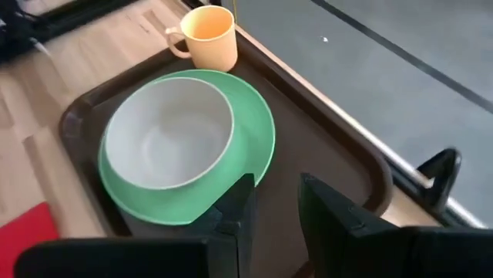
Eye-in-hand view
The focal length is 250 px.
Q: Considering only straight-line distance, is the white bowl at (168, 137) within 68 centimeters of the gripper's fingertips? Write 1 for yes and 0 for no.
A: 1
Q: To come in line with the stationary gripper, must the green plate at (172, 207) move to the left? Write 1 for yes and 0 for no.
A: 0
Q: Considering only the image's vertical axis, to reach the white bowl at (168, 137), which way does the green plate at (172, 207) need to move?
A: up
